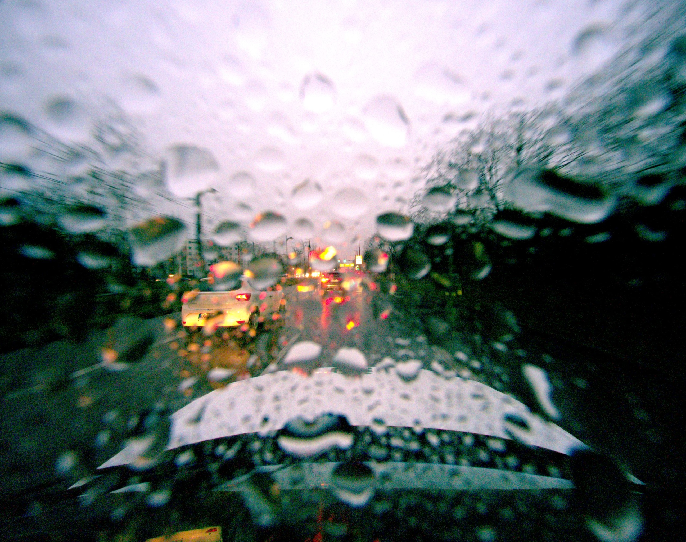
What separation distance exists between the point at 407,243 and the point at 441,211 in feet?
67.8

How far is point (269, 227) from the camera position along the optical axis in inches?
1138

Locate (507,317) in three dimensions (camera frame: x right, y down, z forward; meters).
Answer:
(4.58, 1.38, 7.36)

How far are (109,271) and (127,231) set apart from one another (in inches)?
1742

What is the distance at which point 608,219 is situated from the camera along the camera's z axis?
10.8m

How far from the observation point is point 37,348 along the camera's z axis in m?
5.65

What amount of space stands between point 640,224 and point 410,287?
1429 cm

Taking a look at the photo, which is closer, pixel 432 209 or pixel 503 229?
pixel 432 209

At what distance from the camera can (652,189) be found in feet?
29.6

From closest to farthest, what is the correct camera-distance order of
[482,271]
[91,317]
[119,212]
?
[91,317] < [119,212] < [482,271]

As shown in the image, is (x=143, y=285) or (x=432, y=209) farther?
(x=143, y=285)

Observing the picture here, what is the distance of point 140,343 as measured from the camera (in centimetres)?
525

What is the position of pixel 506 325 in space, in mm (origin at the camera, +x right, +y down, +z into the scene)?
(4374, 1514, 7064)

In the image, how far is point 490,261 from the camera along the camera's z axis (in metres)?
21.5

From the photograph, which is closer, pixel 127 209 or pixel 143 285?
pixel 127 209

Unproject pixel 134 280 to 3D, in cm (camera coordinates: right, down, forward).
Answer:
(-3467, 174, 4170)

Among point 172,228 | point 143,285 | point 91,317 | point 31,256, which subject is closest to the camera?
point 91,317

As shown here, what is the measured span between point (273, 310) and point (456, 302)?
7711 mm

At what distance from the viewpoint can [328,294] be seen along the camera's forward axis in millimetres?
16987

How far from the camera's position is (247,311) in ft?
19.9

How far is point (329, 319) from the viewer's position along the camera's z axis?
1682cm

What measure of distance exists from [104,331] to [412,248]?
40.4 m

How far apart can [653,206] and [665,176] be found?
0.96 m
